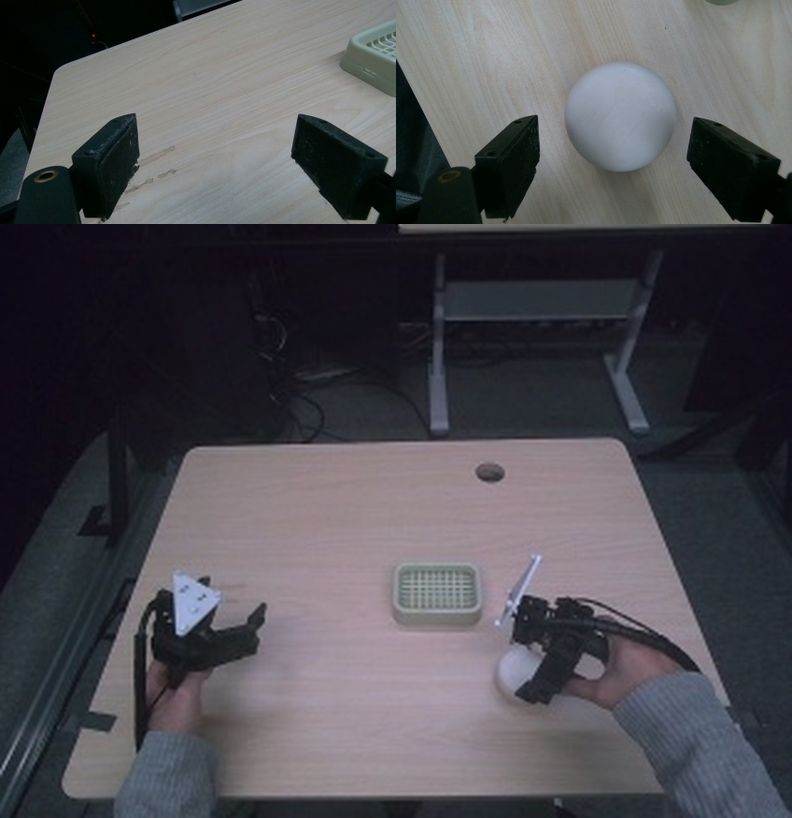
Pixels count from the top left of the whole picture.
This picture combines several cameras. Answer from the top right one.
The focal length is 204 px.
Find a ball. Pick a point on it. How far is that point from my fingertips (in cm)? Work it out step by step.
Where the fingertips would meet: pixel (609, 123), depth ≈ 11.2 cm
Ball: pixel (620, 115), depth ≈ 11.5 cm
Forward = object depth − fingertip depth = 11.5 − 11.2 = 0.3 cm
Right of the fingertips ≈ 0.6 cm
Down from the fingertips ≈ -0.5 cm
Straight-line distance = √(forward² + right² + down²) = √(0.3² + 0.6² + (-0.5)²) = 0.8 cm
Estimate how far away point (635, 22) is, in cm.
14.3
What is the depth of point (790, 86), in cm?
14.5
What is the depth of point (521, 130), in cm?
8.2
